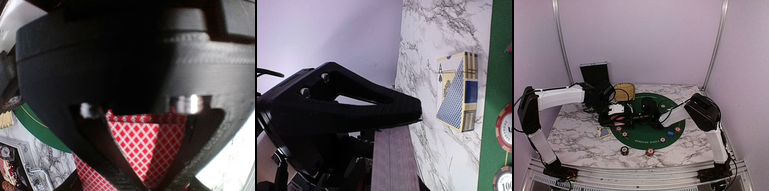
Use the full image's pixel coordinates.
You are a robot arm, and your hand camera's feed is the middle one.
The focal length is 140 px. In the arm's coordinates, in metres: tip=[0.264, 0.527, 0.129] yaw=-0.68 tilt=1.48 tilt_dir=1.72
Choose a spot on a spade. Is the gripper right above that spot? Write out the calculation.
Spade: pixel (440, 79)
Spot straight below the gripper: (382, 164)
Gap right in the image ≈ -0.052 m (measured parallel to the ground, though from here the point appears right of the landing spot)
Gap up in the image ≈ 0.094 m
Image right, in the arm's axes = (cos(yaw), sin(yaw)) = (cos(-0.68), sin(-0.68)) = (0.778, -0.629)
Image up, in the arm's axes = (-sin(yaw), cos(yaw)) = (0.629, 0.778)
Move = gap right · image right + gap up · image up = -0.052 · (0.778, -0.629) + 0.094 · (0.629, 0.778) = (0.019, 0.106) m
New position = tip + move = (0.264, 0.527) + (0.019, 0.106) = (0.283, 0.633) m
Distance to move = √(0.019² + 0.106²) = 0.108 m
Lined up (within 0.02 m)? 0.108 ≥ 0.02, so no
